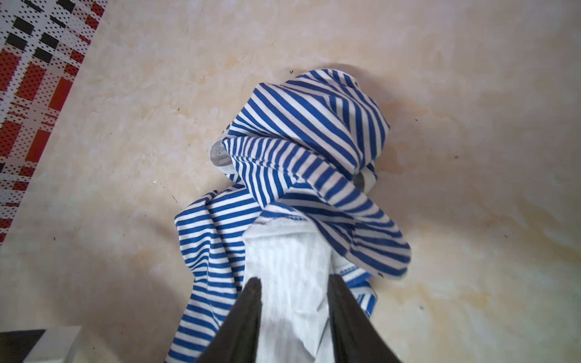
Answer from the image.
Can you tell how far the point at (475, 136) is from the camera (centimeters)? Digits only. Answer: 17
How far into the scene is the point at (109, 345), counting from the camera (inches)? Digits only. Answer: 10
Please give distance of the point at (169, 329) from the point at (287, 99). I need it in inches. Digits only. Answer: 11
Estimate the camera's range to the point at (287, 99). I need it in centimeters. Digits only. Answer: 15
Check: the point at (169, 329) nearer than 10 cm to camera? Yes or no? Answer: No.
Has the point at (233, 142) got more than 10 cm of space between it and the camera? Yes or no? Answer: Yes.
